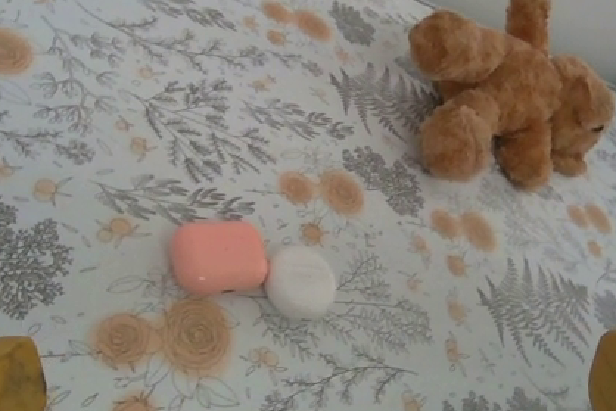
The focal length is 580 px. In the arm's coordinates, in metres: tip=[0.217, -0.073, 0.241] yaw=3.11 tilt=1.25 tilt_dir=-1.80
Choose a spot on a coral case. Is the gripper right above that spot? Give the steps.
Coral case: pixel (218, 255)
Going straight down, the gripper lands: below the picture
Error right in the picture ~ 0.053 m
Error up in the picture ~ 0.151 m
Picture right, in the arm's axes = (cos(yaw), sin(yaw)) = (cos(3.11), sin(3.11)) = (-1.000, 0.032)
Picture up, in the arm's axes = (-sin(yaw), cos(yaw)) = (-0.032, -1.000)
Move = error right * picture right + error up * picture up = 0.053 * (-1.000, 0.032) + 0.151 * (-0.032, -1.000) = (-0.058, -0.149) m
New position = tip + move = (0.217, -0.073) + (-0.058, -0.149) = (0.159, -0.222) m
Distance to move = sqrt((-0.058)**2 + (-0.149)**2) = 0.160 m
Lined up (within 0.02 m)? 0.160 >= 0.02, so no
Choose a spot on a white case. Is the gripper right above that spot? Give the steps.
White case: pixel (299, 282)
Going straight down, the gripper lands: below the picture
Error right in the picture ~ 0.109 m
Error up in the picture ~ 0.150 m
Picture right, in the arm's axes = (cos(yaw), sin(yaw)) = (cos(3.11), sin(3.11)) = (-1.000, 0.032)
Picture up, in the arm's axes = (-sin(yaw), cos(yaw)) = (-0.032, -1.000)
Move = error right * picture right + error up * picture up = 0.109 * (-1.000, 0.032) + 0.150 * (-0.032, -1.000) = (-0.114, -0.147) m
New position = tip + move = (0.217, -0.073) + (-0.114, -0.147) = (0.103, -0.220) m
Distance to move = sqrt((-0.114)**2 + (-0.147)**2) = 0.186 m
Lined up (within 0.02 m)? 0.186 >= 0.02, so no
